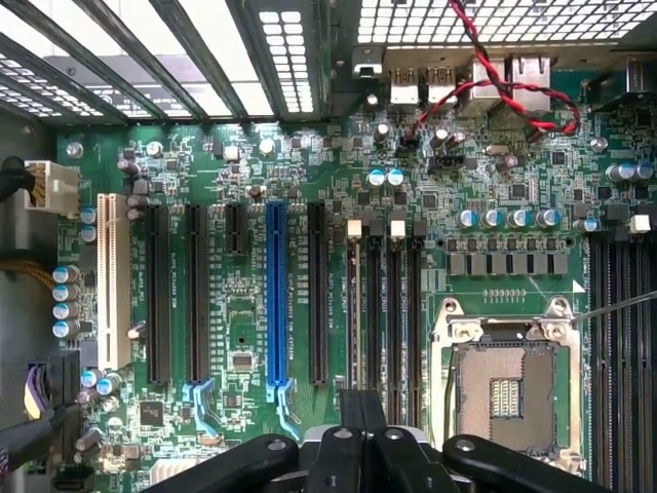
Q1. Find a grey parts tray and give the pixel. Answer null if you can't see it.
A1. null

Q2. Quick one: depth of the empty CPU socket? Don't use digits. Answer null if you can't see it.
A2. twenty-one centimetres

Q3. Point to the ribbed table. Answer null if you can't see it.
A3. null

